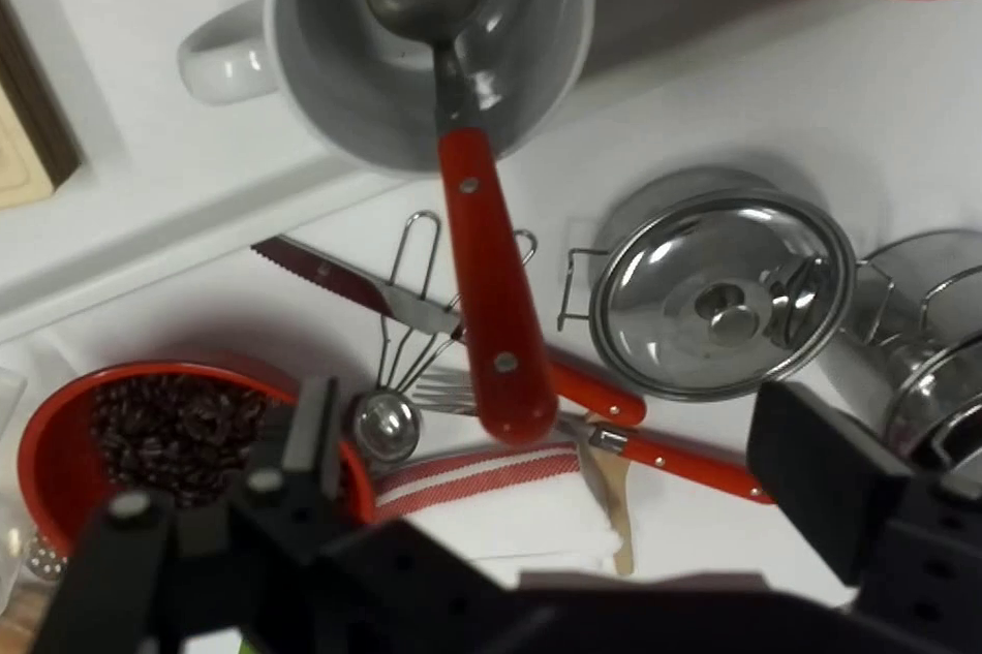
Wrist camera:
Do you know how wide the red handle at (505,341) is in metres?
Answer: Just about 0.015 m.
Which is farther from the spot the photo was taken from, the red handle at (505,341) or the metal pot at (722,274)?
Answer: That would be the metal pot.
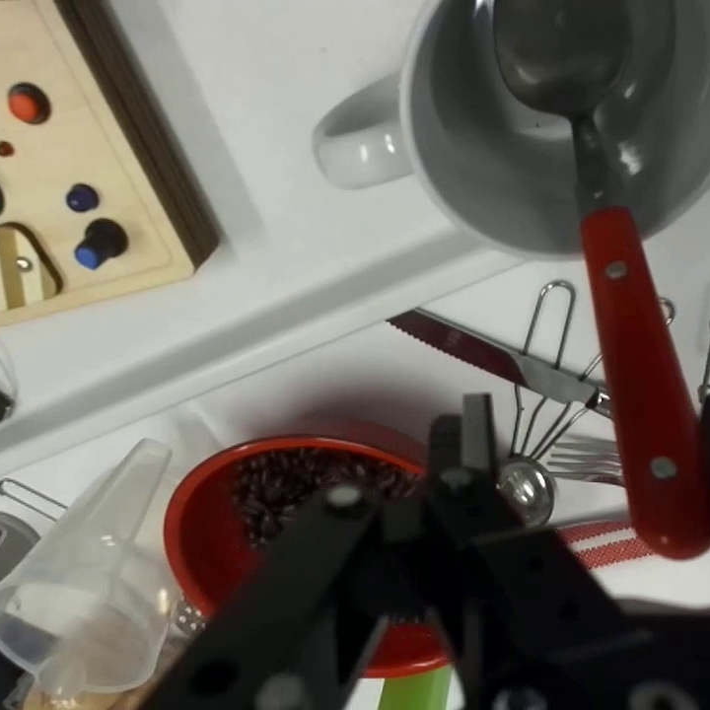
Do you know how wide the handle at (674,511) is in metres?
Answer: Just about 0.015 m.
Which is farther from the spot the photo was taken from, the handle at (674,511) or the red bowl at (210,553)?
Answer: That would be the red bowl.
